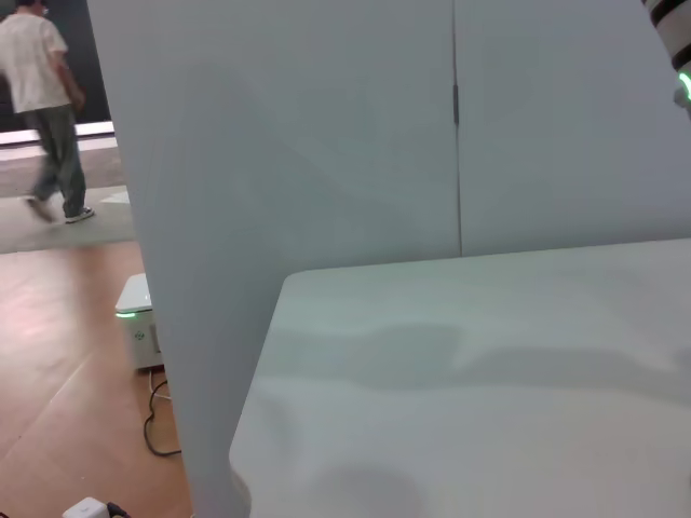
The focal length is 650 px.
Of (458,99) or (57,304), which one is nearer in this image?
(458,99)

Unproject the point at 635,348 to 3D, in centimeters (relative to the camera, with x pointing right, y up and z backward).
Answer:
(22.8, -7.1, -53.4)

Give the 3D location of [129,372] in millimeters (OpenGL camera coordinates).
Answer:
(-751, -377, -2209)

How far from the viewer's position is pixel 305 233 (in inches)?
29.52

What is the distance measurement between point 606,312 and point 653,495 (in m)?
0.251

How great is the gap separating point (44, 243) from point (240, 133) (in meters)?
3.178

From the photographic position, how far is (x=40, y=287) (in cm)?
299.5

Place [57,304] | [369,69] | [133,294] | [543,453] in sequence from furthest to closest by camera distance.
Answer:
[57,304] > [133,294] > [369,69] > [543,453]

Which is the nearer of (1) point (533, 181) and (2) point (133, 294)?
(1) point (533, 181)

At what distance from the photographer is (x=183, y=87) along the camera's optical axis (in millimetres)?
695

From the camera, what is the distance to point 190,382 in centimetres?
81.6

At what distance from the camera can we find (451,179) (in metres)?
0.737

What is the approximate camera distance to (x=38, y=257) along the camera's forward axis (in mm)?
3405

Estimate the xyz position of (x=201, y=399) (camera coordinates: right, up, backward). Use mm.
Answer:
(-190, -175, -824)

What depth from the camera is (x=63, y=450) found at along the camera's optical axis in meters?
1.818

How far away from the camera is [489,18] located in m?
0.682

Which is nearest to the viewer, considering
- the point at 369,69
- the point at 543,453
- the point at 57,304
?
the point at 543,453

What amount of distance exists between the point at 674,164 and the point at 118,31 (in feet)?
2.055

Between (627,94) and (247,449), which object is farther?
(627,94)

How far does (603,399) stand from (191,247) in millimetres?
480

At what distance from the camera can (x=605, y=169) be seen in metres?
0.750

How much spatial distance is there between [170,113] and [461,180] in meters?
0.327

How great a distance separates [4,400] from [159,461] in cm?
68.9
